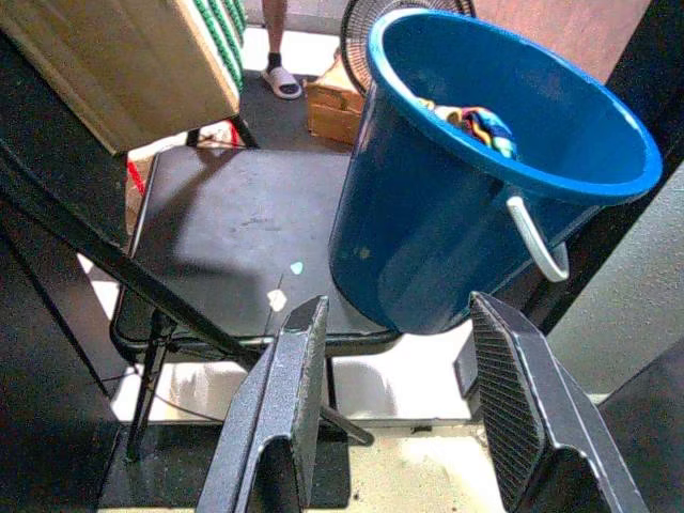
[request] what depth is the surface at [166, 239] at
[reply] Close to 590 millimeters.
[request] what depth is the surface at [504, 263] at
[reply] Close to 417 millimeters.
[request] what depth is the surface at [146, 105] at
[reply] Close to 330 millimeters.
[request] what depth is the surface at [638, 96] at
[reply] Close to 516 millimeters.
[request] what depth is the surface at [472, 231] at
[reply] Close to 386 millimeters.
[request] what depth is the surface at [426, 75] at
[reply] Close to 535 millimeters.
